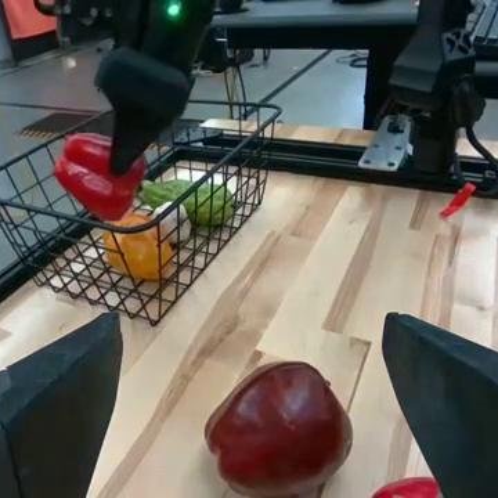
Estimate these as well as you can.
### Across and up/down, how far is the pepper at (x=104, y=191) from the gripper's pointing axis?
105 millimeters to the left, 26 millimeters down

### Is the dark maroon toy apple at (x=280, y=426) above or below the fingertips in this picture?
Below

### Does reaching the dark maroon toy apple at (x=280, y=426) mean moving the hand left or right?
Right

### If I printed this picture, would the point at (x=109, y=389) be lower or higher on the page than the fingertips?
Lower

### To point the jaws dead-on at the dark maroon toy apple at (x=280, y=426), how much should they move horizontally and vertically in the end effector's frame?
26 millimeters to the right, 120 millimeters down

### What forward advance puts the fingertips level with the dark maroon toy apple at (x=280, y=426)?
~104 millimeters

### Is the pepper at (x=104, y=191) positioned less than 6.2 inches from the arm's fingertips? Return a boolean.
False

